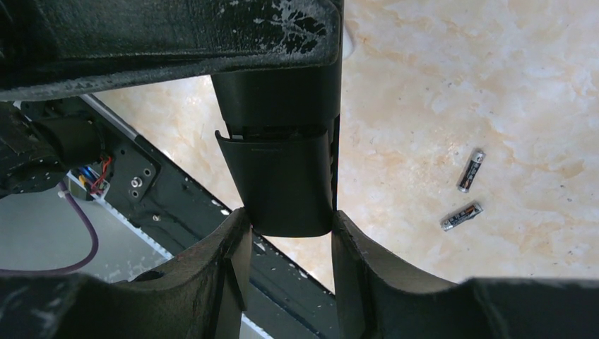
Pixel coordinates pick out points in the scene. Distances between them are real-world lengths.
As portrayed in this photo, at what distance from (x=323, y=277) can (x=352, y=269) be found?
32.1 centimetres

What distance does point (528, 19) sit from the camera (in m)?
0.252

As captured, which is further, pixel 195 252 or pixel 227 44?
pixel 195 252

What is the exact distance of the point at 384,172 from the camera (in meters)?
0.323

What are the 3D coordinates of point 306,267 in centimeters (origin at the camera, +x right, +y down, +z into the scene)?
(0.8, 12.0, 38.4)

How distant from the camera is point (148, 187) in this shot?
0.392 metres

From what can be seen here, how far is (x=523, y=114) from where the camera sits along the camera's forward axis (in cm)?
27.5

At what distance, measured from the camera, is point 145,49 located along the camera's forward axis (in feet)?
0.225

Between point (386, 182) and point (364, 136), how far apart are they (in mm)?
55

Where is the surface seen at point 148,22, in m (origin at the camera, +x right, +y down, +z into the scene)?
(-0.033, -0.032, 0.066)

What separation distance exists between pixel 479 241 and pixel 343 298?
0.290 metres

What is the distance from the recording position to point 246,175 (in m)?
0.113

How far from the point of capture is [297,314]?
0.406 m

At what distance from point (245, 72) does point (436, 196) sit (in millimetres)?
287

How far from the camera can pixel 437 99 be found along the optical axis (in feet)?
0.945

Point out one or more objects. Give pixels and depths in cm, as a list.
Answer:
- black remote (285,177): 11.2 cm

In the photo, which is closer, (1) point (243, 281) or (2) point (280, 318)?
(1) point (243, 281)

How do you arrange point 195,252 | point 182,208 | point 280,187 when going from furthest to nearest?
1. point 182,208
2. point 280,187
3. point 195,252
